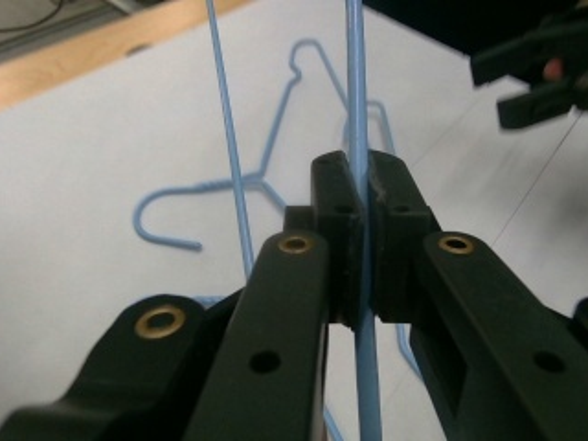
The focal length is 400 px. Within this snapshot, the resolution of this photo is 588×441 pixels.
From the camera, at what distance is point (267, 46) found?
0.446 metres

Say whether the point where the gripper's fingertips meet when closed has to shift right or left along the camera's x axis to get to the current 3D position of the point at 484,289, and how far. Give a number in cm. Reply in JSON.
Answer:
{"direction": "right", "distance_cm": 1.7}

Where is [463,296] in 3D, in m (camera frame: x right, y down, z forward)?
(0.027, 0.012, 0.061)

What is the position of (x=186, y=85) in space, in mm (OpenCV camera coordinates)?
(-104, -132, 398)

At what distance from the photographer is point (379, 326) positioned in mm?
258

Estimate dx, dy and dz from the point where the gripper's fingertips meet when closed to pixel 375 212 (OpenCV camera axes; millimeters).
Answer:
(5, 3, -18)

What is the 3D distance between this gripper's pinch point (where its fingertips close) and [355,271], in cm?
2.6

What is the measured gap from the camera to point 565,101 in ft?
0.731

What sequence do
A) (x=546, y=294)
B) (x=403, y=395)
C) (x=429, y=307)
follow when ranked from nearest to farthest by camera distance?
1. (x=429, y=307)
2. (x=403, y=395)
3. (x=546, y=294)

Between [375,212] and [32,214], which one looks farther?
[32,214]

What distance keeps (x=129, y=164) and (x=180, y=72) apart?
129 mm

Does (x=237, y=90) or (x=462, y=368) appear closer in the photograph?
(x=462, y=368)

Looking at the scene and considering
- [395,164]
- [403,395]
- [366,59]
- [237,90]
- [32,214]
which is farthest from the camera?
[366,59]

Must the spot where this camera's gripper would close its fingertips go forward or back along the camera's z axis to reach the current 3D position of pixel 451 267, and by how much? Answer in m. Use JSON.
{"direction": "back", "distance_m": 0.039}

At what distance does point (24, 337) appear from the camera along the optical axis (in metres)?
0.248

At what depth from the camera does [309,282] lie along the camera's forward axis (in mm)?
67

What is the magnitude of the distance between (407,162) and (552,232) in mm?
132

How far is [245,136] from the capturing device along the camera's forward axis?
0.360 meters

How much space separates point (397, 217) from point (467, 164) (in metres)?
0.306

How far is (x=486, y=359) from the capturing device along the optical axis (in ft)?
0.170

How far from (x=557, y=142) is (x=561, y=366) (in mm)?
406

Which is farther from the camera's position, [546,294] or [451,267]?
[546,294]

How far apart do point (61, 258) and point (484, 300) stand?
0.948 feet

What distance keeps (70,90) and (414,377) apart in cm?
38.1

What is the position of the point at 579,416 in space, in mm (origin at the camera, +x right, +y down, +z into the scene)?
(32, 22, 41)

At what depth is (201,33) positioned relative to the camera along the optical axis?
17.89 inches

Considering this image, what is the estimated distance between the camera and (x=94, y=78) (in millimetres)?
396
